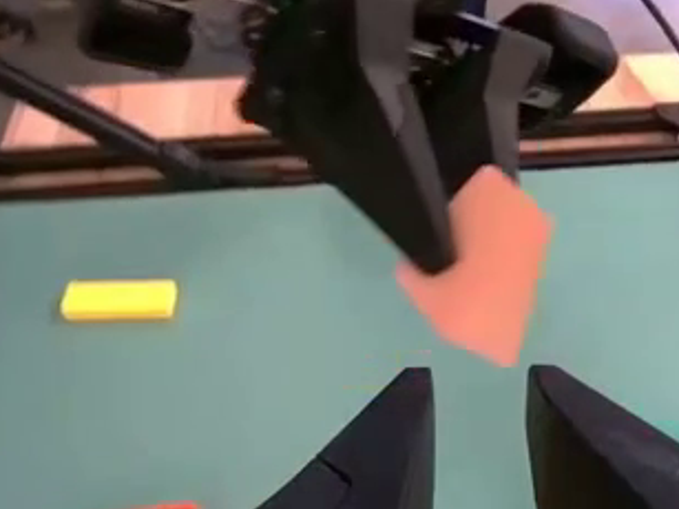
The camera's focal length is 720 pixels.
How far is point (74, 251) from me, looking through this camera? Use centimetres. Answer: 69.7 cm.
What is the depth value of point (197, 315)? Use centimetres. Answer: 63.7 cm.
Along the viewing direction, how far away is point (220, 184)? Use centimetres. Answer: 73.3 cm.
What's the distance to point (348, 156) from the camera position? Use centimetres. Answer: 20.8 cm.
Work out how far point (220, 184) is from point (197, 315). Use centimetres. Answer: 15.4 cm.
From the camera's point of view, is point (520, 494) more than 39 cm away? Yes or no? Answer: Yes.
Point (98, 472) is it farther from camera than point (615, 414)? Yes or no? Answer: Yes.
